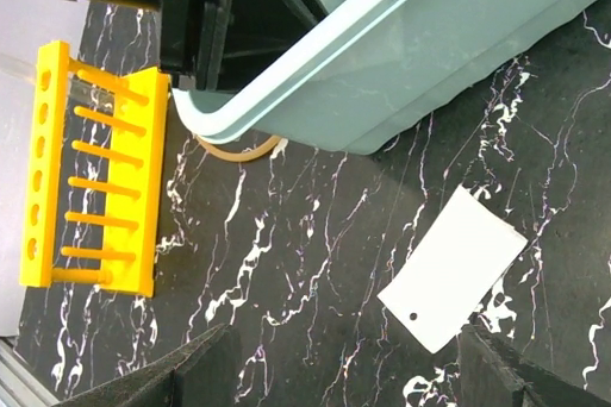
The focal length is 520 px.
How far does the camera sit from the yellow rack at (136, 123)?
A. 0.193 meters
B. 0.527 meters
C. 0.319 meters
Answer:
B
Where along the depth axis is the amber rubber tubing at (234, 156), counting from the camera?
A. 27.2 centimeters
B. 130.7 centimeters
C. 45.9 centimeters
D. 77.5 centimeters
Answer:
C
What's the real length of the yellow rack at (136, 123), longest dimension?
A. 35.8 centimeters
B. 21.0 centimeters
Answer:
B
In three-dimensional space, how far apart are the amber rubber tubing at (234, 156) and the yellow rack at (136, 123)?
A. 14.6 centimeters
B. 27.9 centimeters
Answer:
A
